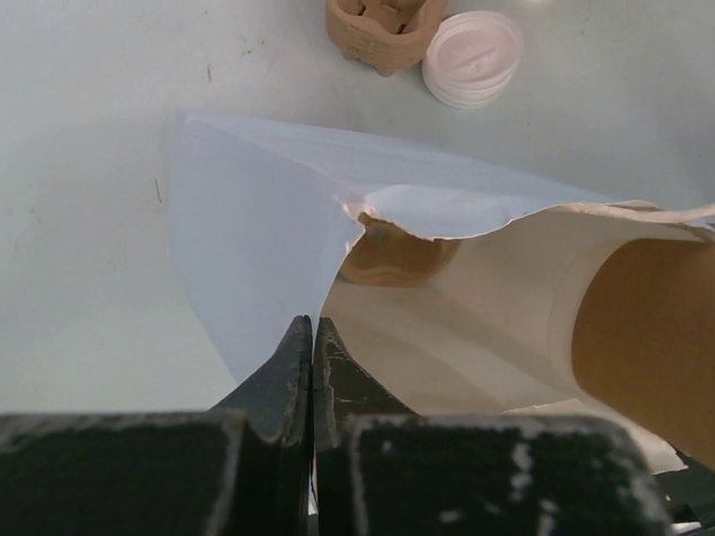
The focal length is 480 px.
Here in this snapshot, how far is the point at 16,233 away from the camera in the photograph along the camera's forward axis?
1.387 ft

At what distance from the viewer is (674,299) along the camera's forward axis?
0.147 m

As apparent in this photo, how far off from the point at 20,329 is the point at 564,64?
610 millimetres

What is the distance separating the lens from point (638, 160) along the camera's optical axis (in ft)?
1.695

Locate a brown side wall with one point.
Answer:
(693, 347)

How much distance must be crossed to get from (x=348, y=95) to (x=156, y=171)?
0.210m

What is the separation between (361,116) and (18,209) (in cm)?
34.7

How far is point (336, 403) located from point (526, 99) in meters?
0.518

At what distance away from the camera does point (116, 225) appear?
0.436 m

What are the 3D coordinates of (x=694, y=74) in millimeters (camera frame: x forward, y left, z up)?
(555, -368, 213)

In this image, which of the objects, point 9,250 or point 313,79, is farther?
point 313,79

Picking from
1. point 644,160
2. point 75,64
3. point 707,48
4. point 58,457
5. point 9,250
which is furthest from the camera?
point 707,48

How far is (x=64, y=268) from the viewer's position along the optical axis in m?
0.419

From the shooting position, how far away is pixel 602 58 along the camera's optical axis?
548 millimetres

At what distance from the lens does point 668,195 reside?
509mm

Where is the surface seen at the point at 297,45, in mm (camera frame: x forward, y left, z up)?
(512, 65, 240)

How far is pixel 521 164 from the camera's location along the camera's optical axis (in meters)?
0.500

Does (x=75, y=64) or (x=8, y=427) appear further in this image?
(x=75, y=64)
